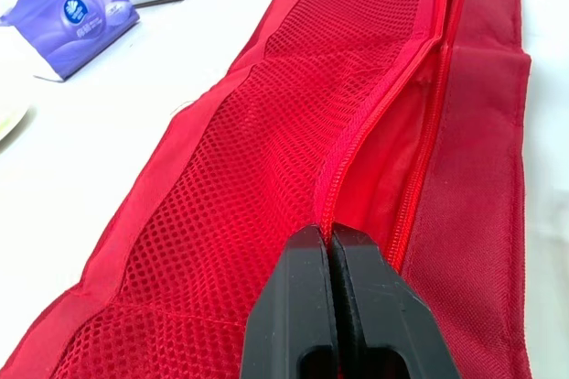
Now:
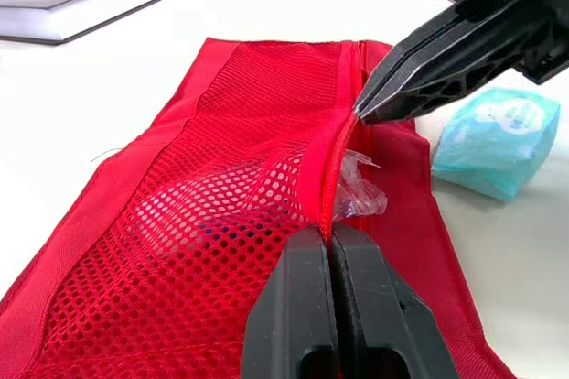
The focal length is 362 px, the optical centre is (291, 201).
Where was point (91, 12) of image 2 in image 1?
out of view
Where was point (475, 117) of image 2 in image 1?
out of view
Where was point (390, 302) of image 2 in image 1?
on the gripper
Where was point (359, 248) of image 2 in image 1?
on the gripper
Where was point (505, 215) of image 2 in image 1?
out of view
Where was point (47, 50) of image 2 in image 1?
[174, 8]
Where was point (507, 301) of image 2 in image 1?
out of view
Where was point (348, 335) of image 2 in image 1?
on the gripper
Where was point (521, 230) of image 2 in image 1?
out of view
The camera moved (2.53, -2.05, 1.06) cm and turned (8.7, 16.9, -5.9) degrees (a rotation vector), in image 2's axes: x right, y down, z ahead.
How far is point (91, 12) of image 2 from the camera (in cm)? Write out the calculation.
Same point in image 1: out of view, so can't triangulate
Depth ≈ 40.6 cm
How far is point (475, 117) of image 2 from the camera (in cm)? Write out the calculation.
Same point in image 1: out of view, so can't triangulate
Depth ≈ 19.2 cm
